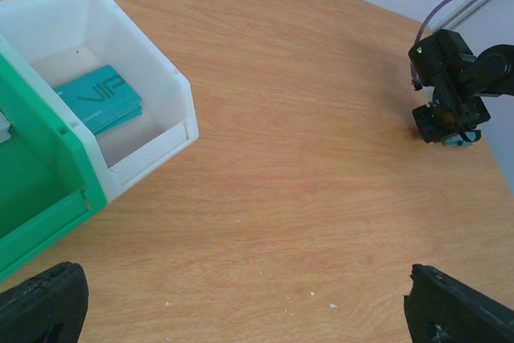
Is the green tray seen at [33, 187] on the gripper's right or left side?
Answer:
I'd say left.
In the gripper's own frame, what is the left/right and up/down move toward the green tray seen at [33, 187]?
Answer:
Move the gripper 0.189m to the left and 0.078m down.
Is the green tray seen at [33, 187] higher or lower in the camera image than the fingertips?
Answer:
In the camera image, the green tray seen at [33, 187] appears higher than the fingertips.
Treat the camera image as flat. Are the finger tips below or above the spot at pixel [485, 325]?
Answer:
The finger tips appear above the spot at pixel [485, 325] in the camera image.
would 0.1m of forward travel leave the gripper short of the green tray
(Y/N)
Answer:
Y
